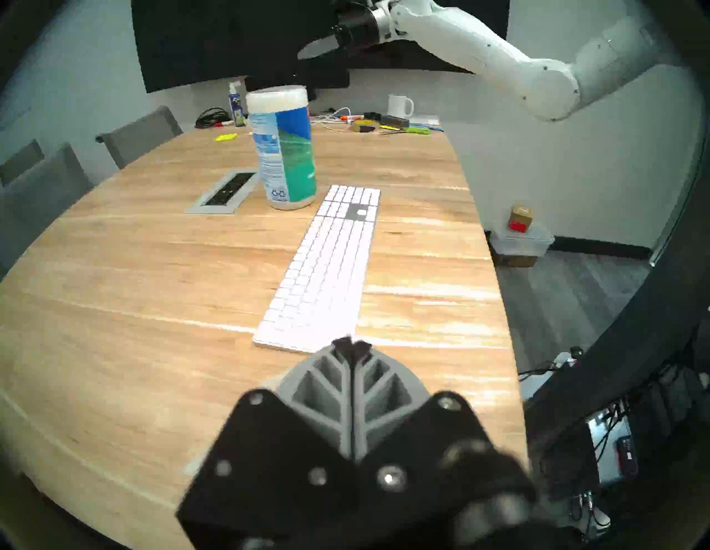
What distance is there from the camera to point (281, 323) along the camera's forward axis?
32.0 centimetres

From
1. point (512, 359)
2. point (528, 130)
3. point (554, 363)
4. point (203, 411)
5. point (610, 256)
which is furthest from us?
point (610, 256)

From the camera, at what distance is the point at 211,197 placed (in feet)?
1.952

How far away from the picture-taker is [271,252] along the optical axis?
436 millimetres

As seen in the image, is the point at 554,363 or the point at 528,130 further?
the point at 528,130

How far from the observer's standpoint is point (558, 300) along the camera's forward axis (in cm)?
134.1

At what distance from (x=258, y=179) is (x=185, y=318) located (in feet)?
1.458

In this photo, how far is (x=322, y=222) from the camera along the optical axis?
1.601ft

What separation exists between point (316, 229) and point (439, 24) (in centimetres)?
43.5

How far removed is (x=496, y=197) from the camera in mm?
1477

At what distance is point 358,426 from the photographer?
0.237ft

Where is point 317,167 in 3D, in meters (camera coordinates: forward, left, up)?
(0.712, 0.093, 0.284)

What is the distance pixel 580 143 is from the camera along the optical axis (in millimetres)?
1192

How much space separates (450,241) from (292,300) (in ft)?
0.922

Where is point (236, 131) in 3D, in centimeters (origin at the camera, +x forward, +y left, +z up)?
(108.1, 49.4, 60.3)

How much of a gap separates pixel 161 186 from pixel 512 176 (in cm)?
159.0

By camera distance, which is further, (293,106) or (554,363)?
(554,363)

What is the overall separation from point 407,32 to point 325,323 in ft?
1.832

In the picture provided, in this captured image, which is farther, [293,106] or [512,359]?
[293,106]

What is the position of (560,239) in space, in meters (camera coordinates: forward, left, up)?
(1.597, -1.345, 0.220)

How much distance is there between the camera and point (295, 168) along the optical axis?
1.601 feet

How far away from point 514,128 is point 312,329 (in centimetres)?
145.7

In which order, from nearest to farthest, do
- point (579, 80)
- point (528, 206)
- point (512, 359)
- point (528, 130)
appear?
point (512, 359) < point (579, 80) < point (528, 130) < point (528, 206)
